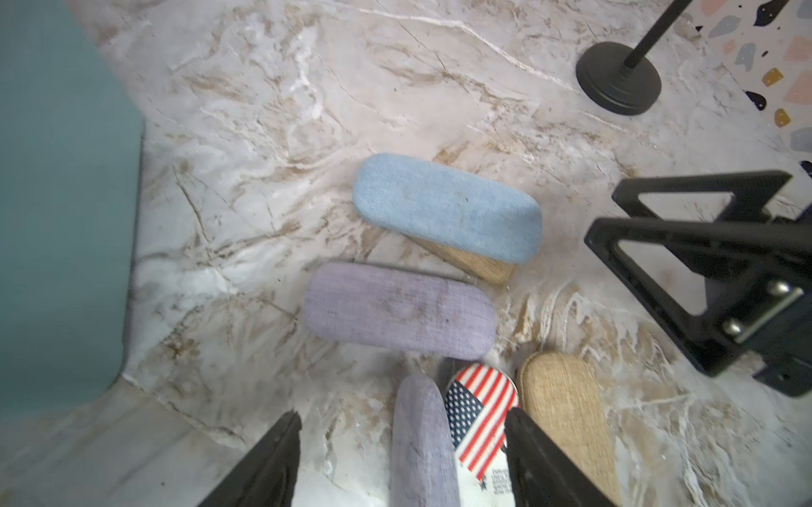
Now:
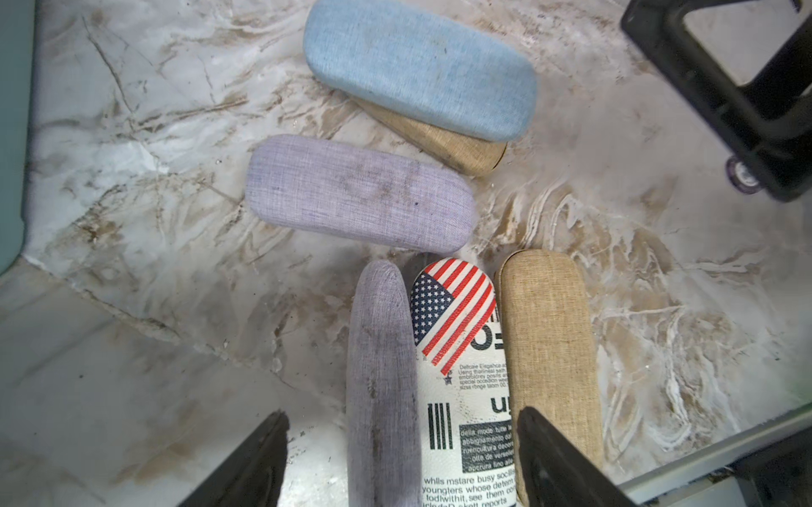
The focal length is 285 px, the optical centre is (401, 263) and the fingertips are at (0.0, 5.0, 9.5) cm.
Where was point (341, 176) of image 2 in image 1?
[384, 299]
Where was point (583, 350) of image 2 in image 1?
[601, 451]
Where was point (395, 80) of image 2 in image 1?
[427, 223]
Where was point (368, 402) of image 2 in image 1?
out of view
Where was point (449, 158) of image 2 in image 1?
[471, 271]
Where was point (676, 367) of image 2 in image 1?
[691, 457]
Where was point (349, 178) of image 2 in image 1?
[390, 301]
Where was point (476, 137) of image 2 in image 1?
[494, 259]
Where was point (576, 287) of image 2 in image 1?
[590, 389]
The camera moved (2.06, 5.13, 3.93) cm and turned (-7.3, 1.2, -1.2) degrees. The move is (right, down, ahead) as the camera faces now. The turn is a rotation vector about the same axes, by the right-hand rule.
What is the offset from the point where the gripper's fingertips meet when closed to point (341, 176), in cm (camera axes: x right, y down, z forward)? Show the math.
In image 1: (384, 299)
Lens distortion: small, but non-square pixels can throw off triangulation
Depth by eye ≈ 18.6 cm
Right of the camera ≈ -3.9 cm
Down from the camera ≈ -5.3 cm
From the fingertips = (right, down, depth) − fingertips = (-3.9, -5.3, 18.6) − (0.0, 5.0, 9.5) = (-3.9, -10.3, 9.1) cm
Between the fingers? no
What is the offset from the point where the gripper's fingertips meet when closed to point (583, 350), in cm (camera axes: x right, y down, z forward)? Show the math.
In image 1: (601, 451)
Lens distortion: small, but non-square pixels can throw off triangulation
Depth by eye ≈ 18.6 cm
Right of the camera ≈ 11.9 cm
Down from the camera ≈ 5.3 cm
From the fingertips = (right, down, depth) − fingertips = (11.9, 5.3, 18.6) − (0.0, 5.0, 9.5) = (11.9, 0.3, 9.1) cm
Between the fingers? no
